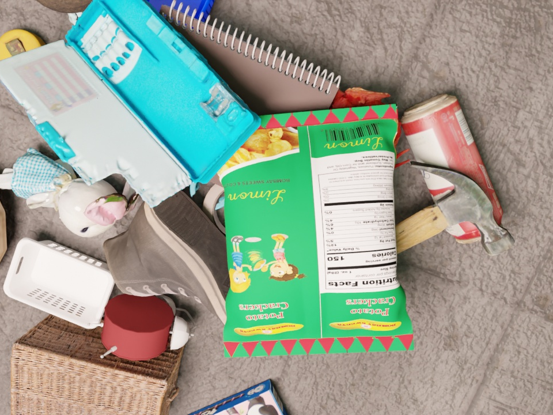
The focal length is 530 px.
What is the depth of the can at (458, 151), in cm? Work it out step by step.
Opposite edges: (422, 101), (478, 240)
Physical size across the view ≈ 17.5 cm
Size in pixels = √((478 − 422)² + (240 − 101)²) = 150 px
Depth = focal length × physical size / size in pixels = 530 × 17.5 / 150 = 61.8 cm
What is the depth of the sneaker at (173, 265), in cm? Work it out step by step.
Opposite edges: (141, 202), (225, 321)
Physical size across the view ≈ 17.5 cm
Size in pixels = √((225 − 141)² + (321 − 202)²) = 146 px
Depth = focal length × physical size / size in pixels = 530 × 17.5 / 146 = 63.5 cm
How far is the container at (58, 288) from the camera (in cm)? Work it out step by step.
Opposite edges: (11, 262), (108, 300)
Physical size across the view ≈ 13.5 cm
Size in pixels = √((108 − 11)² + (300 − 262)²) = 104 px
Depth = focal length × physical size / size in pixels = 530 × 13.5 / 104 = 68.8 cm
